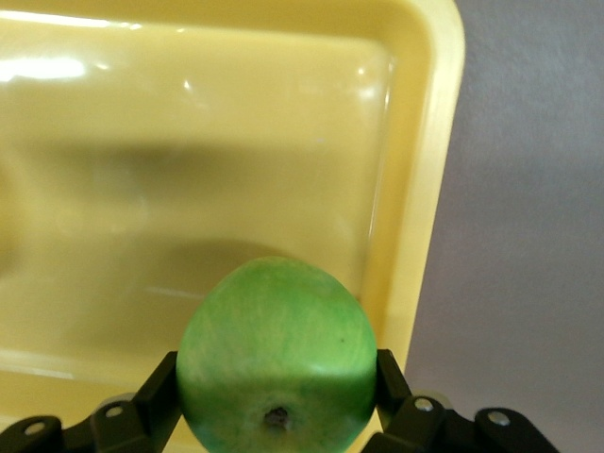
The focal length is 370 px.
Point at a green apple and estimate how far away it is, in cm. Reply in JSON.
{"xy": [276, 354], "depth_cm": 11.9}
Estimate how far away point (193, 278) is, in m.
0.208
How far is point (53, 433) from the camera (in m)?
0.099
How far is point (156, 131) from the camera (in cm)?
18.8
